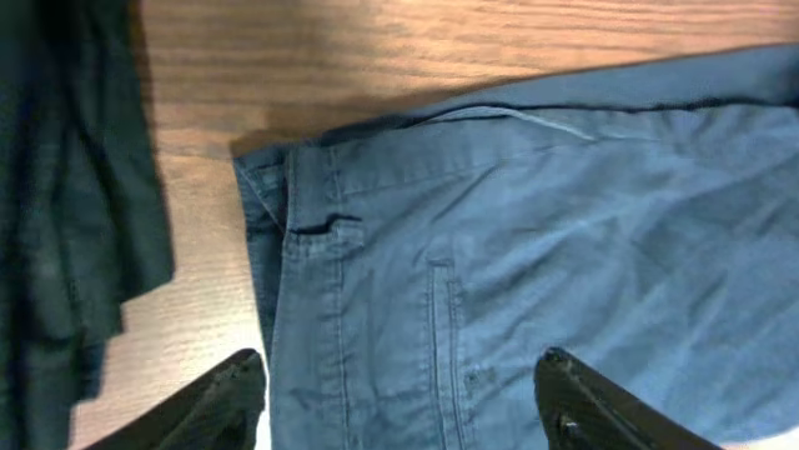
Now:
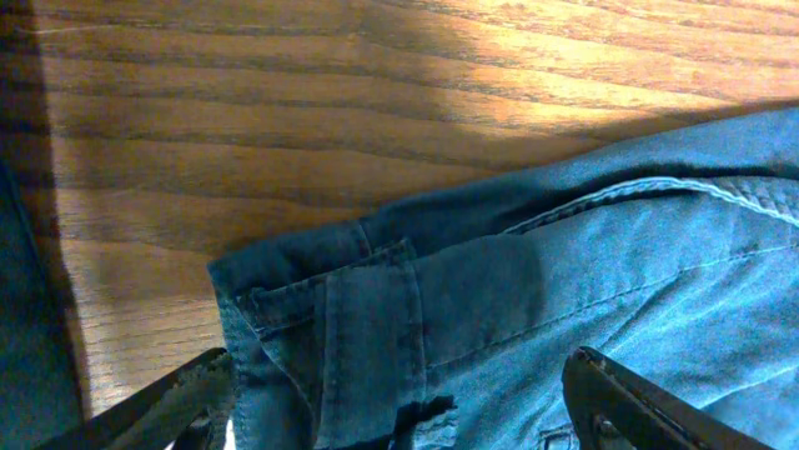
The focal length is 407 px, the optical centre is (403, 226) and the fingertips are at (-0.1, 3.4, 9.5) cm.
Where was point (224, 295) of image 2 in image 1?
[240, 170]
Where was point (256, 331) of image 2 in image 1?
[258, 193]
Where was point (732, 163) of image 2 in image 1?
[537, 102]
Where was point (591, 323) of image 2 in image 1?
[442, 185]
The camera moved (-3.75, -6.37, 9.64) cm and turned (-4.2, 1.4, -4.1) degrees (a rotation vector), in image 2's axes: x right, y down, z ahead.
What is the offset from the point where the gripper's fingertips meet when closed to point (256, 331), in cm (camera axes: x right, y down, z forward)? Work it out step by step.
Same point in image 1: (258, 193)
Lens distortion: small
With the camera's turn undone = (258, 193) rotated by (4.2, -1.4, 4.1) degrees = (249, 151)
Disparity in y = 151 - 331 = -180 px
Pixels from centre = 151 - 226 = -75 px
Depth = (focal length * move down - pixels from centre * move ahead) / disparity = (407 * (-6.37) - (-75) * 9.64) / (-180) = (-2592.59 - (-723)) / (-180) = -1869.59 / (-180) = 10.4 cm
Right of the camera = (x - centre x) * depth / focal length = (256 - 403) * 10.4 / 407 = -3.8 cm
Down from the camera = (y - centre y) * depth / focal length = (331 - 226) * 10.4 / 407 = 2.7 cm
Offset = (right, down, depth) - fingertips = (-3.8, 2.7, 10.4) - (-0.1, 3.4, 9.5) = (-3.7, -0.7, 0.9) cm
Is that point where the fingertips would close? maybe
